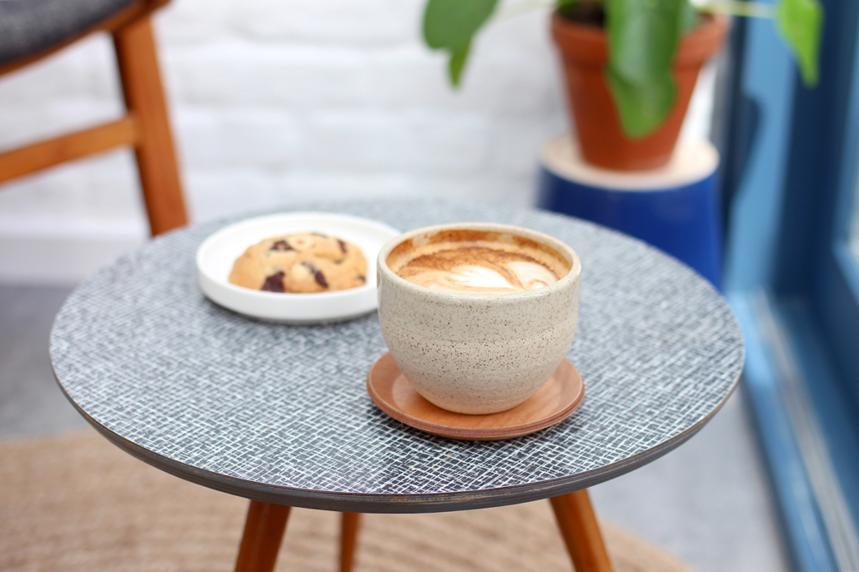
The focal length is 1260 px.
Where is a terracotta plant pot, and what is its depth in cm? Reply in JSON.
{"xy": [601, 104], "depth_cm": 113.0}
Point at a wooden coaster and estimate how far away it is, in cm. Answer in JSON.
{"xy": [475, 425], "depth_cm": 61.0}
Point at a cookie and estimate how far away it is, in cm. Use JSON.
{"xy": [299, 265], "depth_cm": 72.6}
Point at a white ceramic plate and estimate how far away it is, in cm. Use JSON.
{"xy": [291, 303], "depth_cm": 70.1}
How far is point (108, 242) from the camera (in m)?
1.459
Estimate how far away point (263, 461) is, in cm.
59.3
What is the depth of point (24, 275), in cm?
147.4
